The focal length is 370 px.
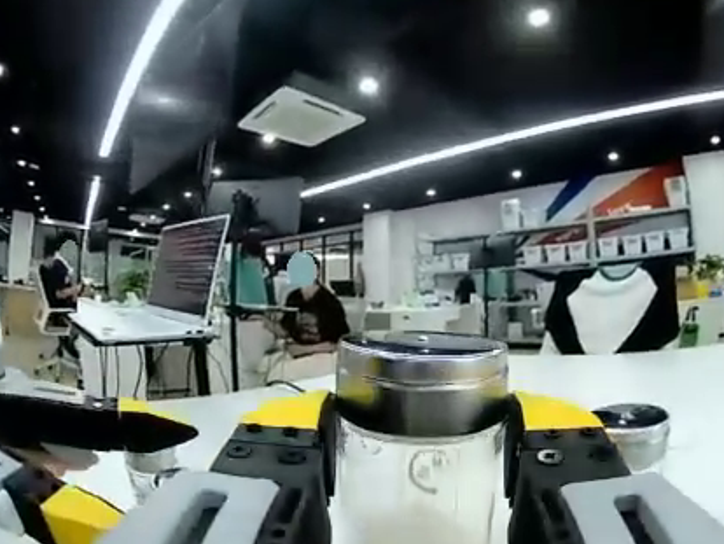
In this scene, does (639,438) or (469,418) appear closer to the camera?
(469,418)

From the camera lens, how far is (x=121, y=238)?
5.198m

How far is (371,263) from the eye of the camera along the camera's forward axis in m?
5.574

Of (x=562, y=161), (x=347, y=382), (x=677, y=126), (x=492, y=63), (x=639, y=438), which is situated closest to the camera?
(x=347, y=382)

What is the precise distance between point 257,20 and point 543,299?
4.478 m

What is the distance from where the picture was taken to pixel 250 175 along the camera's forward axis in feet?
16.598

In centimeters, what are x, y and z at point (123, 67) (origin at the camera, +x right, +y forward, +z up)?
(-229.0, 246.5, 172.0)

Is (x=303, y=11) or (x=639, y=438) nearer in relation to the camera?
(x=639, y=438)

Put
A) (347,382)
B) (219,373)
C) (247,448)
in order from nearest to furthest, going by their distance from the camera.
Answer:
(247,448) < (347,382) < (219,373)

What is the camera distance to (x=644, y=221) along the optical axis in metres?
3.695

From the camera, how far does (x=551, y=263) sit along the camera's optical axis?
4616 millimetres

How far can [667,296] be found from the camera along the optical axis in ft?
2.469

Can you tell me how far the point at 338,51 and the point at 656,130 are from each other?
4.011m

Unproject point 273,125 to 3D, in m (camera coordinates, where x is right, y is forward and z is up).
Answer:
(-0.898, 3.321, 1.389)

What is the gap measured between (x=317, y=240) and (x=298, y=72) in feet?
10.450

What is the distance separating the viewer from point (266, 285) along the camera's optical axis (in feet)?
6.403

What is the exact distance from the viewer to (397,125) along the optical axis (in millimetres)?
3931

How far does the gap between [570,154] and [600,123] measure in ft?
2.957

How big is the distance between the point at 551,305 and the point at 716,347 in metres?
0.590

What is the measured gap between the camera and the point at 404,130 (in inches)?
159.94

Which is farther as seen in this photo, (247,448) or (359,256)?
(359,256)

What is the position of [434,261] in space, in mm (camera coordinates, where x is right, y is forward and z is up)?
(1081, 5452, 153)

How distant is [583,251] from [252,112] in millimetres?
4310
